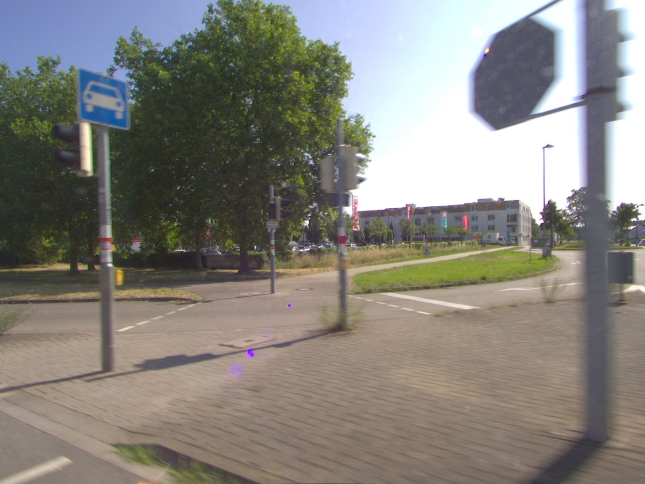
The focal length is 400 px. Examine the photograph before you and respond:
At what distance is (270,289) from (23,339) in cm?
889

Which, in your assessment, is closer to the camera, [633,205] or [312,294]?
[312,294]

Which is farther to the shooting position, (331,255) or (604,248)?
(331,255)

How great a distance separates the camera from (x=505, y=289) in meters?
13.9

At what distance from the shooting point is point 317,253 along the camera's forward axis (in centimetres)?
3970

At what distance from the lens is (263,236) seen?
2177 centimetres

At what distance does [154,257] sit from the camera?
40.6 m

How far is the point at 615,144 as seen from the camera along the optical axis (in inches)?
111

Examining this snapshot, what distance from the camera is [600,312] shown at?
2.80 meters

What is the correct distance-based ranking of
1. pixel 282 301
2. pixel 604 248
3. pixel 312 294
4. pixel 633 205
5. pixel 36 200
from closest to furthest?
1. pixel 604 248
2. pixel 282 301
3. pixel 312 294
4. pixel 36 200
5. pixel 633 205

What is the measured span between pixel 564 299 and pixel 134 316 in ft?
35.2

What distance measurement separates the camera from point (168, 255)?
39.7 meters

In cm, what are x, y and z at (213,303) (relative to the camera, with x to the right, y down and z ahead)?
(-319, 173, 1160)

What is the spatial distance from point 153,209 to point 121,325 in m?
19.5

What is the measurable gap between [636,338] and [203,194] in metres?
18.1

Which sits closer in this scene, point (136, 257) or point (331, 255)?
point (331, 255)

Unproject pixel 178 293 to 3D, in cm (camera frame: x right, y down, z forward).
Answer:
(-487, 169, 1340)

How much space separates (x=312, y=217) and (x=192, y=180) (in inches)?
277

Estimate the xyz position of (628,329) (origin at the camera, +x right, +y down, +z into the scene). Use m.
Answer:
(5.14, 1.41, 6.58)

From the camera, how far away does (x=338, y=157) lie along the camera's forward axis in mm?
7058

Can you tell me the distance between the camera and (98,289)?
47.7 feet

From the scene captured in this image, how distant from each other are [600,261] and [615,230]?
0.23 meters

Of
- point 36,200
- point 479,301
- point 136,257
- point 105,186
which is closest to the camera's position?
point 479,301
